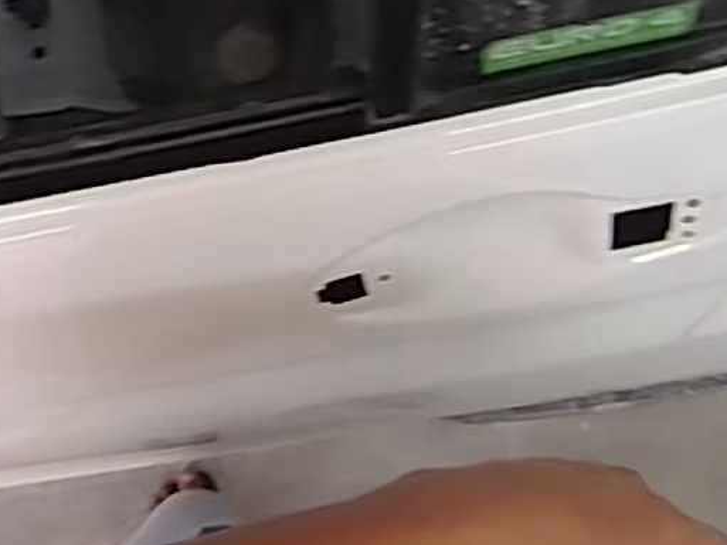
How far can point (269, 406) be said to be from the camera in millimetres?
1362

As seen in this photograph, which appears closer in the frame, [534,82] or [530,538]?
[530,538]

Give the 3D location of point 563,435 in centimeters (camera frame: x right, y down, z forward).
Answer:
(31.4, 25.5, 146.3)

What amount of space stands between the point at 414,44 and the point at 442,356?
771 millimetres

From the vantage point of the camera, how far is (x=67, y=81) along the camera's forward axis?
1090mm

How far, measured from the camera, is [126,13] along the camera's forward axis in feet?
3.785

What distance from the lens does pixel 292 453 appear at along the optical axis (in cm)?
151.9

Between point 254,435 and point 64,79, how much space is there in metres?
0.635

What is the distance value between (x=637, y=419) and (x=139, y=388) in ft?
2.403

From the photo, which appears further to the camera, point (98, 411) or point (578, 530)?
point (98, 411)

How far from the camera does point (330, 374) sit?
1.241 m

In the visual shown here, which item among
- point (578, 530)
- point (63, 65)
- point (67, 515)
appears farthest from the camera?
point (67, 515)

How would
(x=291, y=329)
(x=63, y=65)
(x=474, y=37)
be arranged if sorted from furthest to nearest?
(x=291, y=329)
(x=63, y=65)
(x=474, y=37)

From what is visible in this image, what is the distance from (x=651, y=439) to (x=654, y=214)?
3.251ft

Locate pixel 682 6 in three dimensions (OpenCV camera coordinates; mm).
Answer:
(149, -123, 443)

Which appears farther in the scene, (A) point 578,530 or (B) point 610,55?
(B) point 610,55

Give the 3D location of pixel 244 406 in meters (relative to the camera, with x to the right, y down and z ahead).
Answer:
(-0.162, 0.188, 1.330)

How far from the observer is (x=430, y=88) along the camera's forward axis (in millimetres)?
458

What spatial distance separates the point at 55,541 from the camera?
1.514 meters

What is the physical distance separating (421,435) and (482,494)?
1.064 metres

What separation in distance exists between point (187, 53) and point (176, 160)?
71.7cm

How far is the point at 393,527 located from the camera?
0.381 m

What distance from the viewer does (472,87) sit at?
462mm
